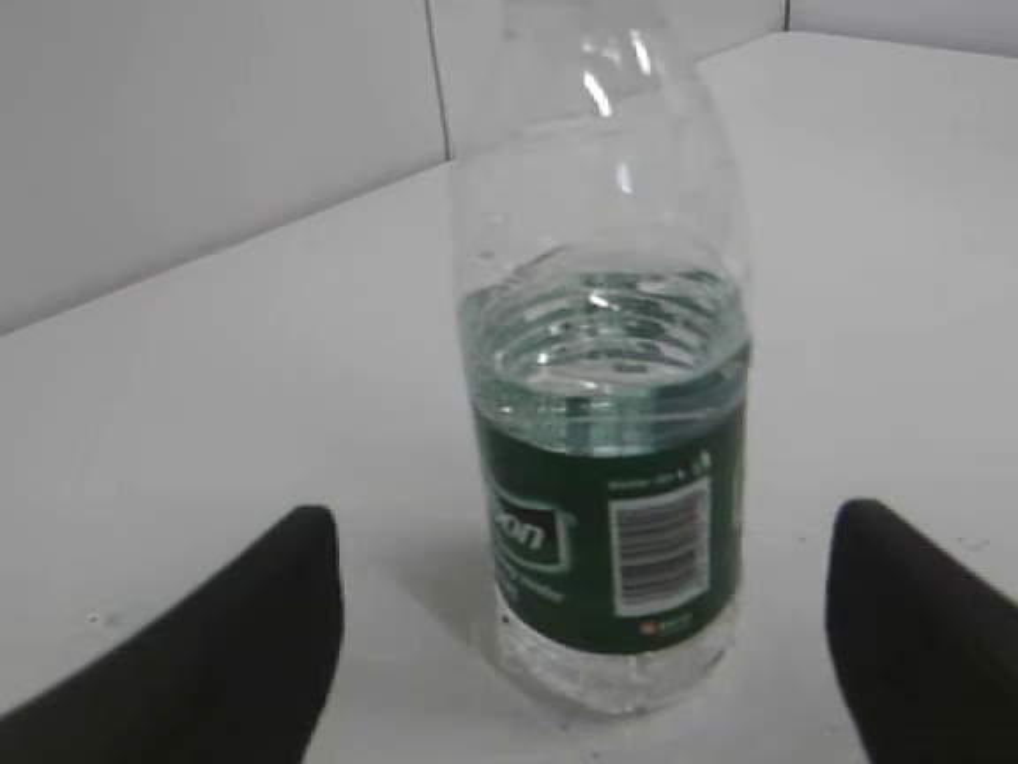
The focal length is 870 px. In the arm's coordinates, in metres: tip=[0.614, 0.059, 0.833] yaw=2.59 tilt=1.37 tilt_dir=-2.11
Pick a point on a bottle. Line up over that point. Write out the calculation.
Bottle: at (607, 448)
Where the gripper would land: below the image
Gap right in the image ≈ 0.003 m
Gap up in the image ≈ 0.037 m
Image right, in the arm's axes = (cos(yaw), sin(yaw)) = (cos(2.59), sin(2.59)) = (-0.852, 0.524)
Image up, in the arm's axes = (-sin(yaw), cos(yaw)) = (-0.524, -0.852)
Move = gap right × image right + gap up × image up = 0.003 × (-0.852, 0.524) + 0.037 × (-0.524, -0.852) = (-0.022, -0.030) m
New position = tip + move = (0.614, 0.059) + (-0.022, -0.030) = (0.592, 0.029) m
Distance to move = √((-0.022)² + (-0.030)²) = 0.037 m
Lined up to begin with (within 0.02 m)? 0.037 ≥ 0.02, so no
